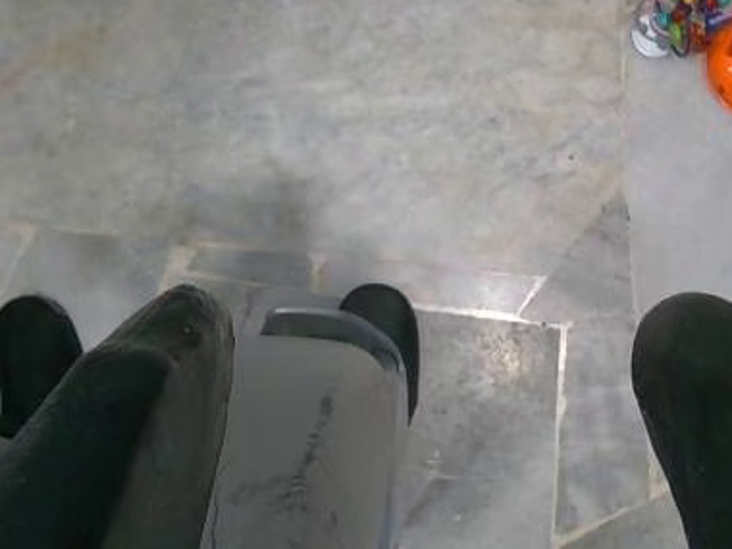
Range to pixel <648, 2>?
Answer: About 25.0 in.
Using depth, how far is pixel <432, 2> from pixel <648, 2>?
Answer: About 6.9 in.
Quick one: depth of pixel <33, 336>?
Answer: About 25.2 in.
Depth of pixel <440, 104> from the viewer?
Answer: About 25.5 in.
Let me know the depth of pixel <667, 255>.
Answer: About 24.9 in.
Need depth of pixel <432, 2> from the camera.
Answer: About 25.6 in.
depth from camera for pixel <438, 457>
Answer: About 24.9 in.
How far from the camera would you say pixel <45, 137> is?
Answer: About 26.2 in.
